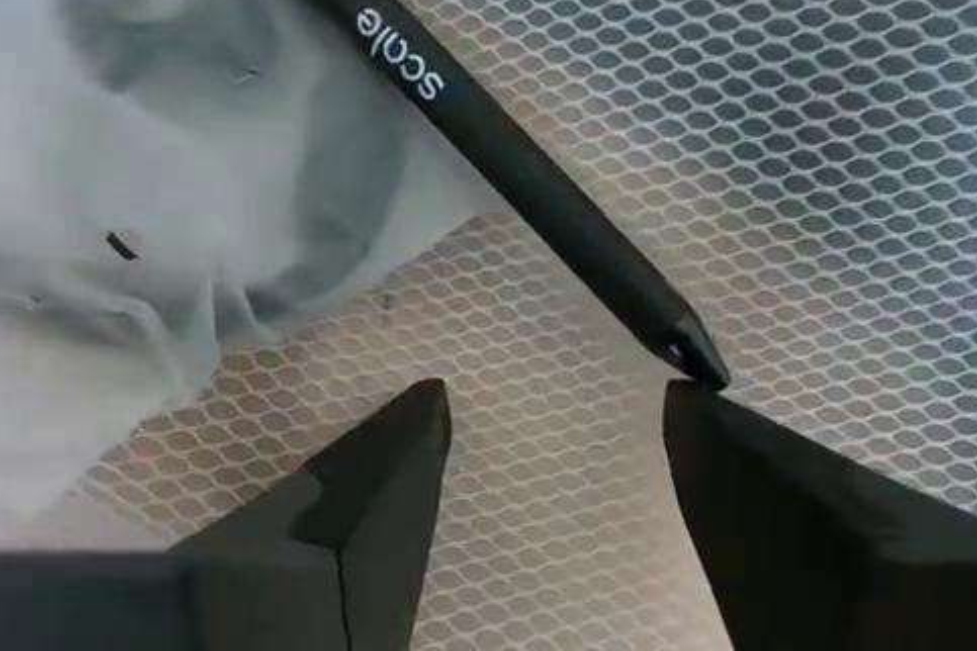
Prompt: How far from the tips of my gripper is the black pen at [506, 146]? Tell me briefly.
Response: My estimate: 4 cm.

